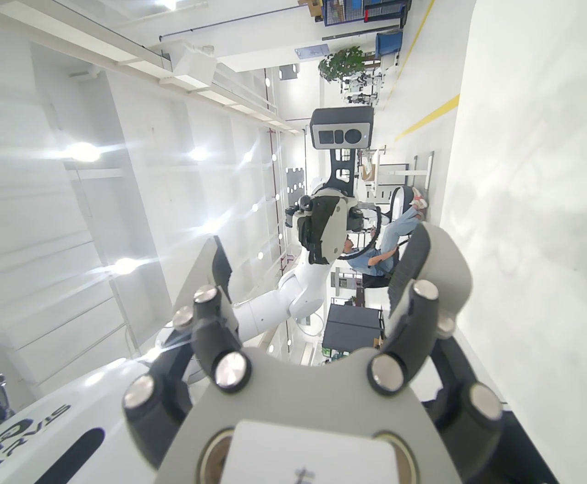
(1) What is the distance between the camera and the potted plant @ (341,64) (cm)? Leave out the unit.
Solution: 468.6
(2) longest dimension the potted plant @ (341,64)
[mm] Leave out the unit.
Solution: 1060
